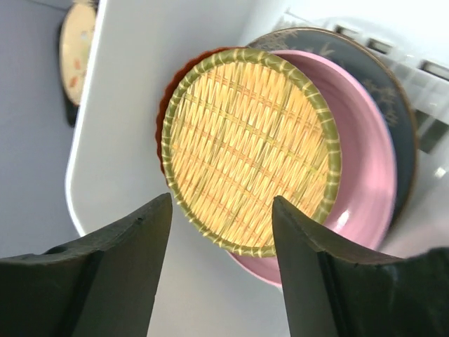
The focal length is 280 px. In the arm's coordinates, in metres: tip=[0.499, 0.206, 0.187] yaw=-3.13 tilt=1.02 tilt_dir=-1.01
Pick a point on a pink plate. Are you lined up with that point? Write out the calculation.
Pink plate: pixel (360, 214)
Spot straight below the gripper: (301, 185)
Error right in the picture ≈ 0.043 m
Error up in the picture ≈ -0.018 m
Picture right, in the arm's axes = (cos(yaw), sin(yaw)) = (cos(-3.13), sin(-3.13)) = (-1.000, -0.012)
Picture up, in the arm's axes = (-sin(yaw), cos(yaw)) = (0.012, -1.000)
Move = error right × picture right + error up × picture up = 0.043 × (-1.000, -0.012) + (-0.018) × (0.012, -1.000) = (-0.043, 0.017) m
New position = tip + move = (0.499, 0.206) + (-0.043, 0.017) = (0.456, 0.223) m
Distance to move = √((-0.043)² + 0.017²) = 0.046 m
Lined up (within 0.02 m)? 0.046 ≥ 0.02, so no
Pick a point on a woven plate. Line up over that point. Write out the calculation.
Woven plate: pixel (250, 135)
Spot straight below the gripper: (301, 185)
Error right in the picture ≈ -0.048 m
Error up in the picture ≈ 0.042 m
Picture right, in the arm's axes = (cos(yaw), sin(yaw)) = (cos(-3.13), sin(-3.13)) = (-1.000, -0.012)
Picture up, in the arm's axes = (-sin(yaw), cos(yaw)) = (0.012, -1.000)
Move = error right × picture right + error up × picture up = -0.048 × (-1.000, -0.012) + 0.042 × (0.012, -1.000) = (0.049, -0.041) m
New position = tip + move = (0.499, 0.206) + (0.049, -0.041) = (0.548, 0.165) m
Distance to move = √(0.049² + (-0.041)²) = 0.064 m
Already lined up (within 0.02 m)? 0.064 ≥ 0.02, so no
